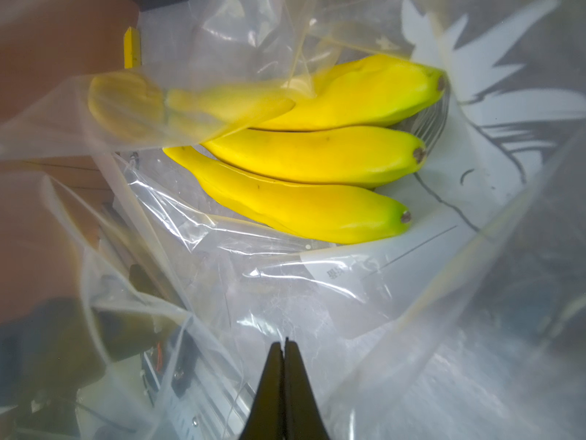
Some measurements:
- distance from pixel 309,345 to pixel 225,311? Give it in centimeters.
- About 10.4 cm.
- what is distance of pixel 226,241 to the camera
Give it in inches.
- Roughly 9.9 in.
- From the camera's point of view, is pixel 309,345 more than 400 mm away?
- No
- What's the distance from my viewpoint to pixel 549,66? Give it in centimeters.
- I'd say 11.2 cm.
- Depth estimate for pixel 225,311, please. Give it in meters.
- Approximately 0.255 m.
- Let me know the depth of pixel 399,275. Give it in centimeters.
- I'd say 15.2 cm.
